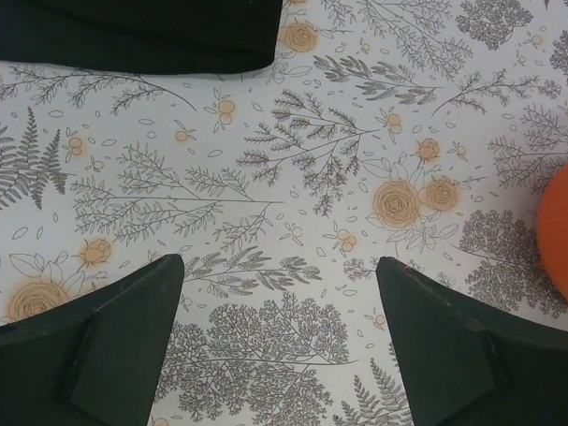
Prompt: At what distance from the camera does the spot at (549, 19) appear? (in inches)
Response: 13.5 inches.

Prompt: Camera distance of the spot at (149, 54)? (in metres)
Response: 0.281 metres.

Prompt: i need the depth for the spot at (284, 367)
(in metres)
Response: 0.271 metres.

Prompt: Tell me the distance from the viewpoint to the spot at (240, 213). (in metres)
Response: 0.283 metres.

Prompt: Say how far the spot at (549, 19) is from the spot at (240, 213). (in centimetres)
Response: 33.9 centimetres.

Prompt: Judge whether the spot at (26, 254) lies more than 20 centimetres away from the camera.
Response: Yes.

